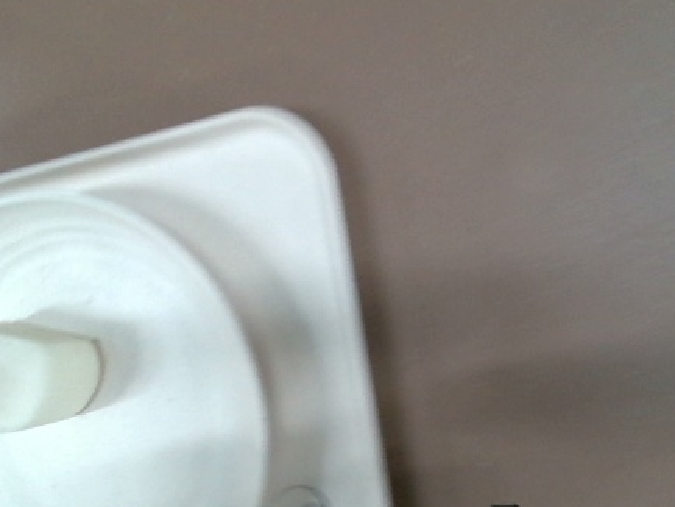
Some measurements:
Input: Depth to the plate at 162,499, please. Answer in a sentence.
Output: It's roughly 27.0 cm from the lens.
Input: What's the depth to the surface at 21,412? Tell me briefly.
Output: 25.3 cm or so.
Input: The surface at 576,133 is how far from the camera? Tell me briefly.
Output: Estimated at 23.0 cm.
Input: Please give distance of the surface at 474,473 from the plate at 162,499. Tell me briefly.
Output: Around 14.1 cm.
